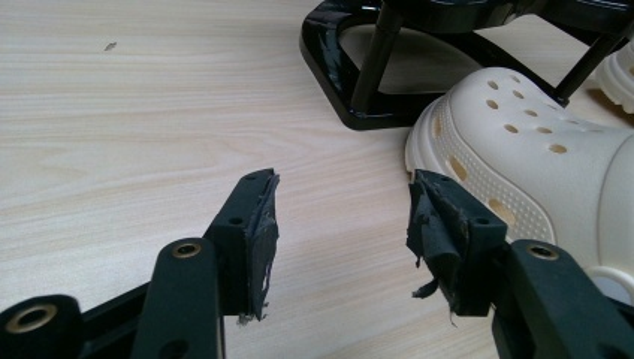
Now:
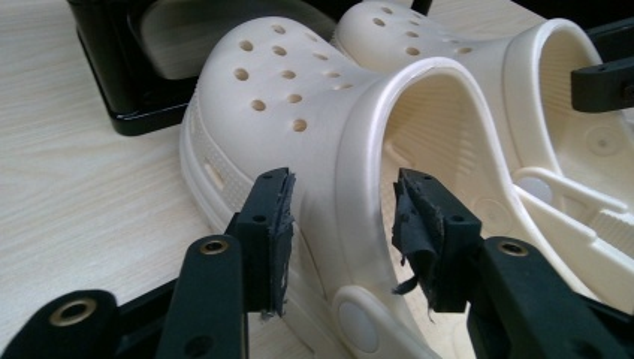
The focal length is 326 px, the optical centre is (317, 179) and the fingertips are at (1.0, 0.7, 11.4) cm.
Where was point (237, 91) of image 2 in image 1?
[490, 115]
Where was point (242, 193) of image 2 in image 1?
[490, 187]
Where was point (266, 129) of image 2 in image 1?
[523, 146]
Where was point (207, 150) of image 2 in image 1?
[456, 151]
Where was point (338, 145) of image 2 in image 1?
[607, 167]
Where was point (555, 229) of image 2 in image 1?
out of view
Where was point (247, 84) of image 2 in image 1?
[498, 112]
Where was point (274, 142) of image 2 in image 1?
[533, 156]
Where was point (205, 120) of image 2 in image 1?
[459, 130]
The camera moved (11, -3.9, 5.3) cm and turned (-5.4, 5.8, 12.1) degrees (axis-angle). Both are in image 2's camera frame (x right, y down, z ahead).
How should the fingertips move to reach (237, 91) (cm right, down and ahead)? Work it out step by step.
Match in image 1: (490, 115)
Lens distortion: small
With the camera's turn undone = (490, 115) rotated by (5.4, -5.8, -12.1) degrees = (434, 55)
Shift in x = 434 - 237 = 197 px
Pixels from centre = 434 - 317 = 117 px
Depth = (focal length * move right - pixels from centre * move ahead) / shift = (326 * 11 - 117 * 5.3) / 197 = (3586 - 620.1) / 197 = 2965.9 / 197 = 15.1 cm
Right of the camera = (x - centre x) * depth / focal length = (237 - 317) * 15.1 / 326 = -3.7 cm
Down from the camera = (y - centre y) * depth / focal length = (91 - 179) * 15.1 / 326 = -4.1 cm
Offset = (right, down, depth) - fingertips = (-3.7, -4.1, 15.1) - (1.0, 0.7, 11.4) = (-4.7, -4.8, 3.7) cm
Between the fingers? no
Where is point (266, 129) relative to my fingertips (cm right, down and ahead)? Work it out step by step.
Match in image 1: (523, 146)
Lens distortion: small
With the camera's turn undone = (523, 146) rotated by (5.4, -5.8, -12.1) degrees = (469, 80)
Shift in x = 469 - 266 = 203 px
Pixels from centre = 469 - 317 = 152 px
Depth = (focal length * move right - pixels from centre * move ahead) / shift = (326 * 11 - 152 * 5.3) / 203 = (3586 - 805.6) / 203 = 2780.4 / 203 = 13.7 cm
Right of the camera = (x - centre x) * depth / focal length = (266 - 317) * 13.7 / 326 = -2.1 cm
Down from the camera = (y - centre y) * depth / focal length = (129 - 179) * 13.7 / 326 = -2.1 cm
Offset = (right, down, depth) - fingertips = (-2.1, -2.1, 13.7) - (1.0, 0.7, 11.4) = (-3.1, -2.8, 2.3) cm
Between the fingers? no
